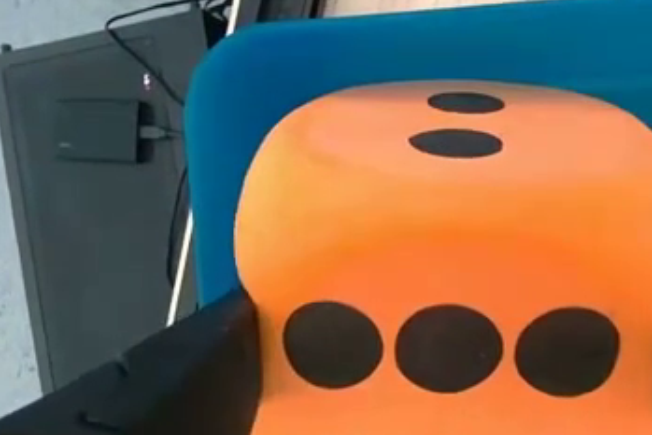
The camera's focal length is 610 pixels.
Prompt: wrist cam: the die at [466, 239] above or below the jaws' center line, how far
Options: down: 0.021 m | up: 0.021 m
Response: up: 0.021 m

